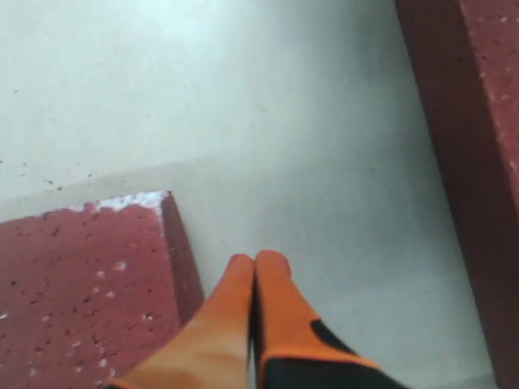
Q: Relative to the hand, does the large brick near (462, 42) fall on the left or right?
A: Right for the large brick near (462, 42).
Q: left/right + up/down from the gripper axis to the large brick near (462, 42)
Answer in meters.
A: Go 0.074 meters to the right and 0.067 meters up.
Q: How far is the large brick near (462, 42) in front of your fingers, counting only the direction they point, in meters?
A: Something like 0.049 meters.
